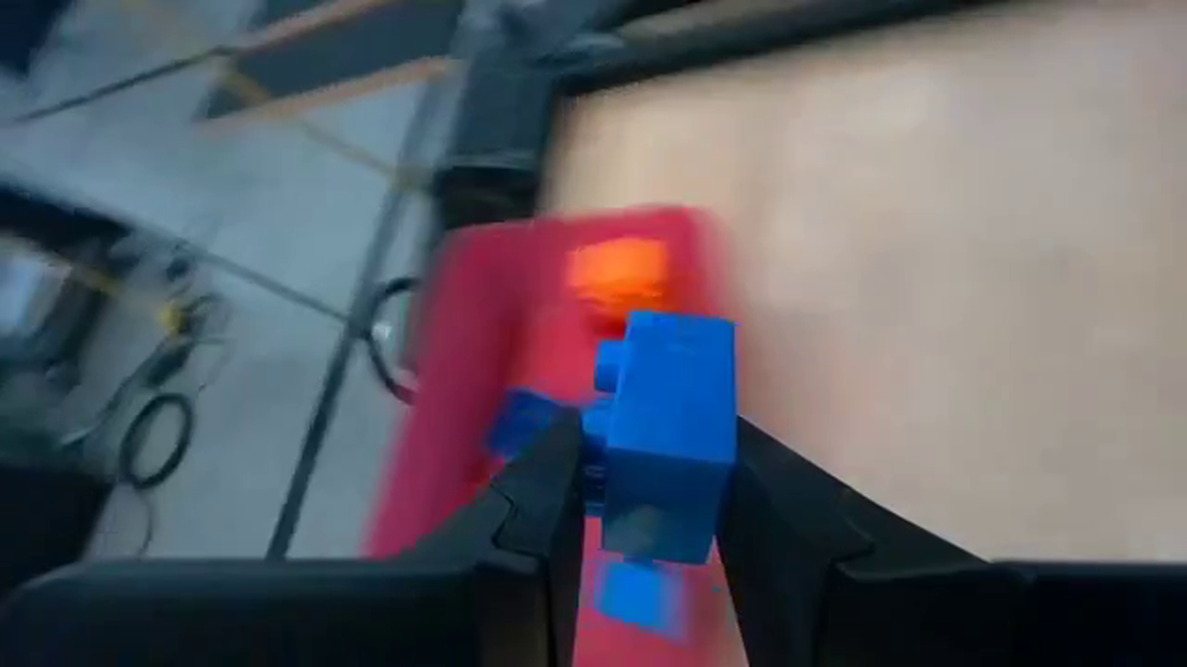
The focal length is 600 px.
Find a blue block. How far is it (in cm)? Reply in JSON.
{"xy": [674, 410], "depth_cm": 9.1}
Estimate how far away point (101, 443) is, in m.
1.908
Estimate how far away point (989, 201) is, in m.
0.241
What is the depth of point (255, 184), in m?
2.129
